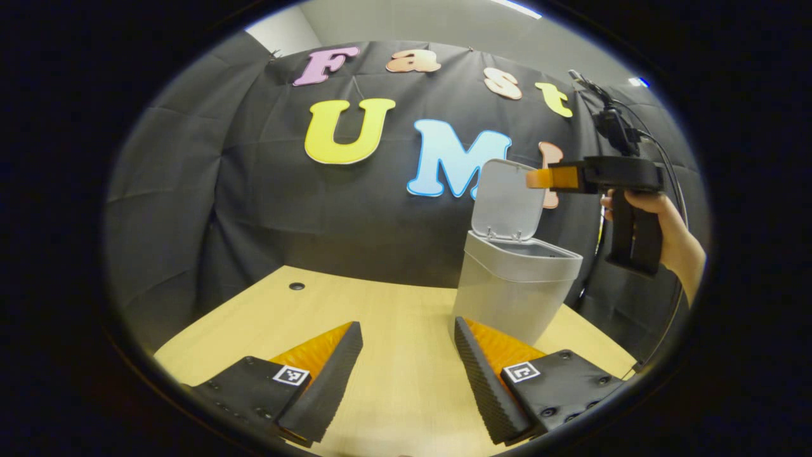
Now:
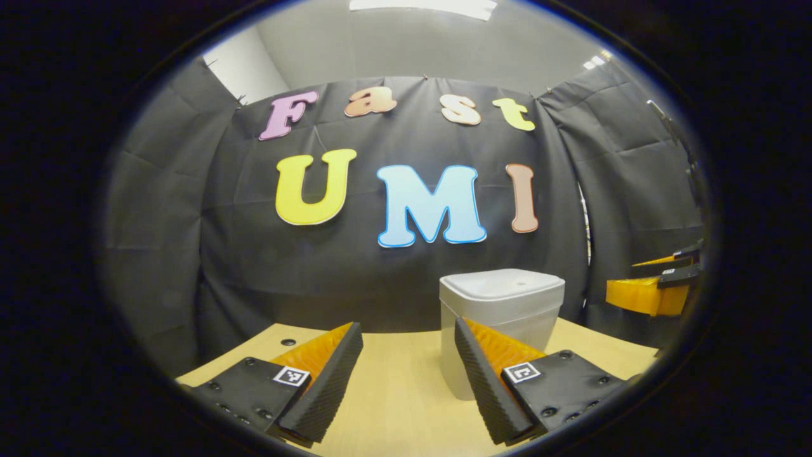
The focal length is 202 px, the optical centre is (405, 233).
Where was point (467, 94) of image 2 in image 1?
[510, 71]
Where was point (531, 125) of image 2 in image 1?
[569, 113]
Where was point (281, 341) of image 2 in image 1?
[289, 285]
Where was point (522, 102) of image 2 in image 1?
[563, 90]
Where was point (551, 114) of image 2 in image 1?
[590, 108]
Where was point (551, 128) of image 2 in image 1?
[587, 120]
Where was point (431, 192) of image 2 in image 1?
[465, 150]
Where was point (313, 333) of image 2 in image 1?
[323, 276]
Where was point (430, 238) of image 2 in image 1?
[458, 193]
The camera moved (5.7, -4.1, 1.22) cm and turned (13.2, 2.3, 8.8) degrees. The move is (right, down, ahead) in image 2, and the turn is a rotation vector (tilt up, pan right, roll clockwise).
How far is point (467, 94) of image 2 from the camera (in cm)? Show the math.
In image 1: (510, 71)
Lens distortion: too large to triangulate
Depth ≈ 83.2 cm
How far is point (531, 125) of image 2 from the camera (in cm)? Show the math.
In image 1: (569, 113)
Lens distortion: too large to triangulate
Depth ≈ 86.0 cm
